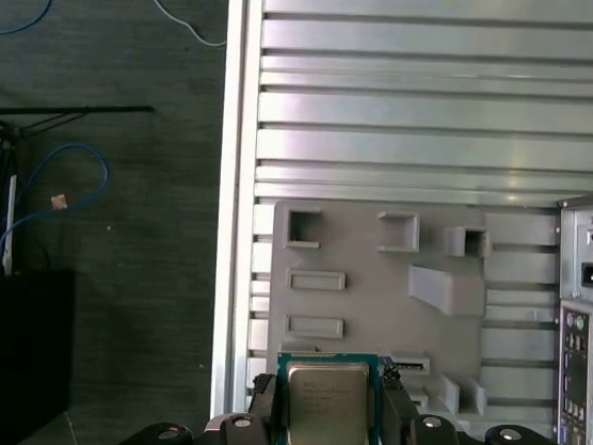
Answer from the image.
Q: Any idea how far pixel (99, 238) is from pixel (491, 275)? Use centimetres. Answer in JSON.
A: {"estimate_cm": 120.1}
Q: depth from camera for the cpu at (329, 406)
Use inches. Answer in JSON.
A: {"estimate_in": 5.9}
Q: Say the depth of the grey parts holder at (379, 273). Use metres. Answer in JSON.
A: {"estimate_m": 0.432}
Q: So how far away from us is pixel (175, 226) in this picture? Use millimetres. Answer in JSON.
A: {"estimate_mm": 1309}
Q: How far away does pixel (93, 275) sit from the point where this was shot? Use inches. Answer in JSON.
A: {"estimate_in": 51.6}
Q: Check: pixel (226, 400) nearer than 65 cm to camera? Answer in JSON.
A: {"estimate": true}
